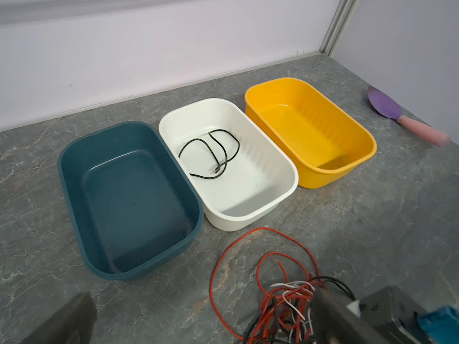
which side of the image does the blue tub near (134,206) need to move toward to line up with the gripper?
right
If the blue tub near (134,206) were picked up and set down at the white bin near (257,180), which way would it have moved across the image: left or right?
right
